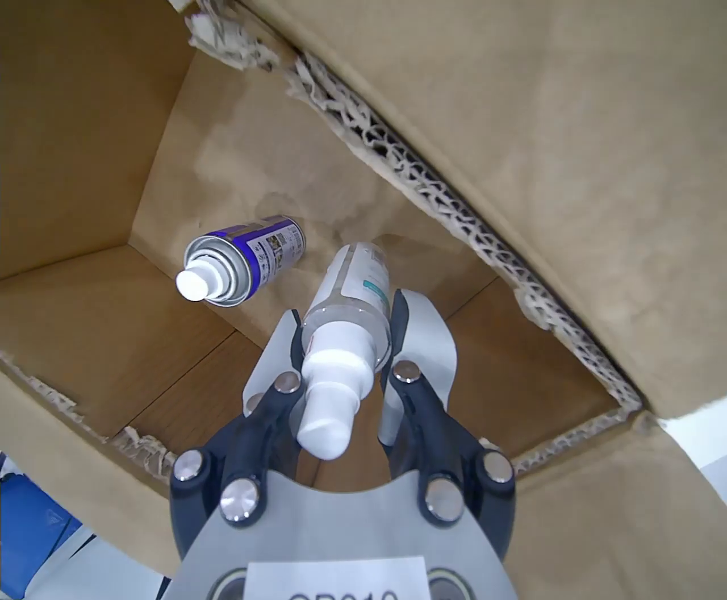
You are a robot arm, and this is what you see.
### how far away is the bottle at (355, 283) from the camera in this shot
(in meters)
I'd say 0.125 m.

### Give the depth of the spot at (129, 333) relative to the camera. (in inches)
8.7 in, roughly.

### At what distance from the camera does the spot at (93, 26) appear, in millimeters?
124 mm from the camera.

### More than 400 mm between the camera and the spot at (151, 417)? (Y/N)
N

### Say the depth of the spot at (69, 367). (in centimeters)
I'd say 17.7 cm.

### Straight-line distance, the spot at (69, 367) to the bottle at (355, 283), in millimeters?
Roughly 212 mm.

